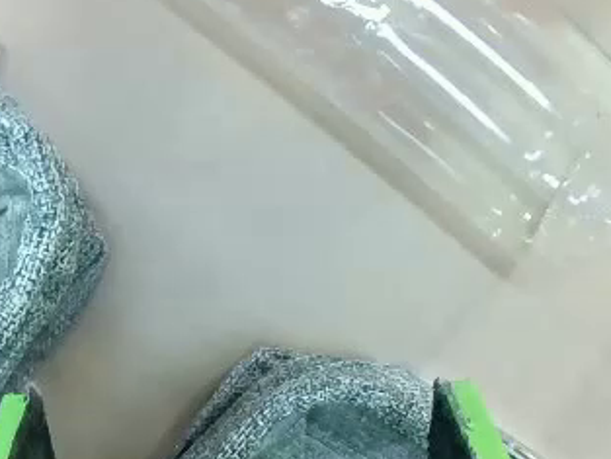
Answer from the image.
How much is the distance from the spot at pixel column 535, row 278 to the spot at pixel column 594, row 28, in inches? 5.1 in.
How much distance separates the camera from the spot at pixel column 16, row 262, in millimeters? 147 mm.
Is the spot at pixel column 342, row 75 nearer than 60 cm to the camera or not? Yes.
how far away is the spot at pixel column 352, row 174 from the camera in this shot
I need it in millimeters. 277 mm.
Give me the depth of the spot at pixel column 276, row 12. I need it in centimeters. 27.7 cm.
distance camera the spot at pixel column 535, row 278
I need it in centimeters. 29.4 cm.
